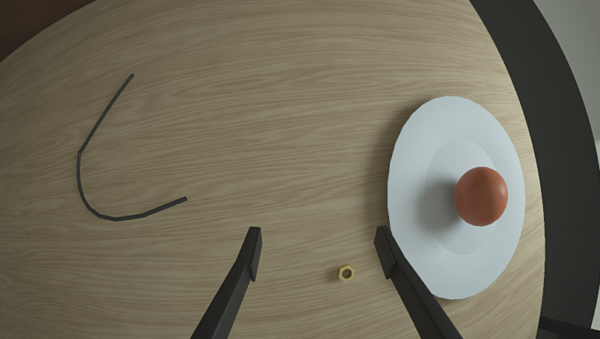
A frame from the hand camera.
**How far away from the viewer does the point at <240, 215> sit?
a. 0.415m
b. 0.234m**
b

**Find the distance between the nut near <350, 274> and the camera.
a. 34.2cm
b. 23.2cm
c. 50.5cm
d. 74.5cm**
b

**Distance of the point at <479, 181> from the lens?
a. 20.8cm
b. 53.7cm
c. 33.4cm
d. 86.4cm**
a

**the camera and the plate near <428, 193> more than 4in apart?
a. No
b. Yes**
b

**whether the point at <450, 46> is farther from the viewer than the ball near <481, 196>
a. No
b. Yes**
b

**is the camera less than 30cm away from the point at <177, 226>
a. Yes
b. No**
a

